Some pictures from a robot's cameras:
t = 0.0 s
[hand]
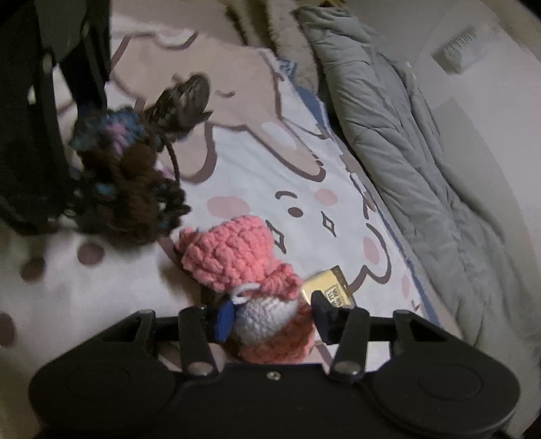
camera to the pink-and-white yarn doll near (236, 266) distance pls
0.123 m
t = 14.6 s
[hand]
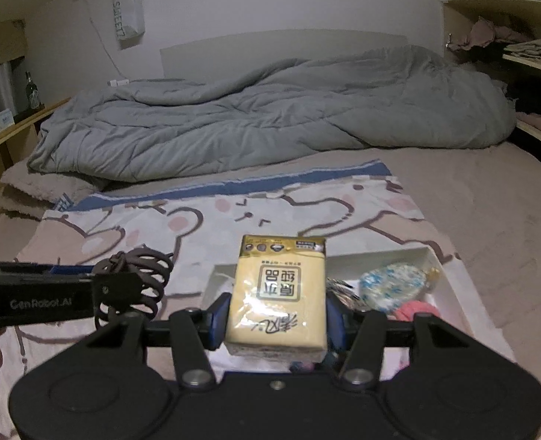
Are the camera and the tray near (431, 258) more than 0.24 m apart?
yes
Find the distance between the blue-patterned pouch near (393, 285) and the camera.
0.317 m
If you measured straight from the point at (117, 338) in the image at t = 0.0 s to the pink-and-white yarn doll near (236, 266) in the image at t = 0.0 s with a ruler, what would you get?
0.068 m
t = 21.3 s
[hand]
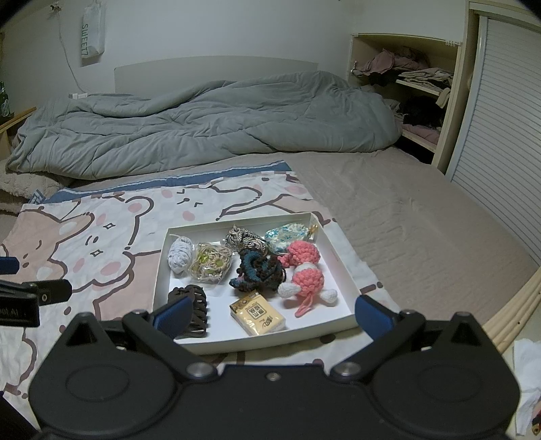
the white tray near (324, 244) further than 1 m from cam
no
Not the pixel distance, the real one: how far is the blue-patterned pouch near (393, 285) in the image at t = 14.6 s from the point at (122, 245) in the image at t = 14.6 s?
0.507 m
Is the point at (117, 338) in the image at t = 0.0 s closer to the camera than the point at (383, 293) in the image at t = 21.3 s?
yes
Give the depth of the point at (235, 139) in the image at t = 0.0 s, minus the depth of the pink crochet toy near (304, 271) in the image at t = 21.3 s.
-0.106 m
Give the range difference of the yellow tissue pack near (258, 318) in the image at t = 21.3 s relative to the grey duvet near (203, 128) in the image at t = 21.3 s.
-0.521 m
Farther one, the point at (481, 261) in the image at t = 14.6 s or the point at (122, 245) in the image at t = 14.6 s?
the point at (122, 245) in the image at t = 14.6 s
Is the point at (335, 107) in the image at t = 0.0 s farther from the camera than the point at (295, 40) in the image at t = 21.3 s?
no
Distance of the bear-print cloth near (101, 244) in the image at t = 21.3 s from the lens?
0.493 m
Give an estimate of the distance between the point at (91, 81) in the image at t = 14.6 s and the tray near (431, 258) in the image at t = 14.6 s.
1.565 m
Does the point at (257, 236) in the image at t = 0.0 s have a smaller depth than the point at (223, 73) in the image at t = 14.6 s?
yes
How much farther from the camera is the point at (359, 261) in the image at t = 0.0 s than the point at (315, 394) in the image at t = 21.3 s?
0.281 m
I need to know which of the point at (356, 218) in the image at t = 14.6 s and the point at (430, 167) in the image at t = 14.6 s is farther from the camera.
the point at (430, 167) in the image at t = 14.6 s
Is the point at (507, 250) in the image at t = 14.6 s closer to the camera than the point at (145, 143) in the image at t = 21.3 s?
yes
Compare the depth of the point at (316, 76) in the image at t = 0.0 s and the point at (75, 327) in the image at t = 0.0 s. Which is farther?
the point at (316, 76) in the image at t = 0.0 s
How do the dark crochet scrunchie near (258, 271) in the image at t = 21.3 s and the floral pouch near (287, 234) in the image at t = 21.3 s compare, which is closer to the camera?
the dark crochet scrunchie
